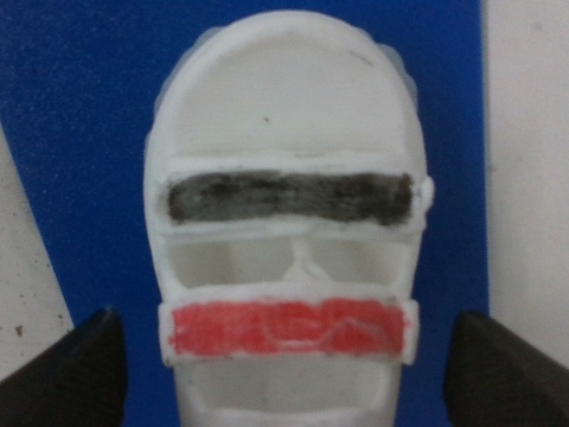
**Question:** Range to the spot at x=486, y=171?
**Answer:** 12.2 cm, roughly.

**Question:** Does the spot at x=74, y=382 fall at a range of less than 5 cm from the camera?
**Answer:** no

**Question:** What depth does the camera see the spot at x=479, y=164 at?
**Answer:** Maybe 12.2 cm.

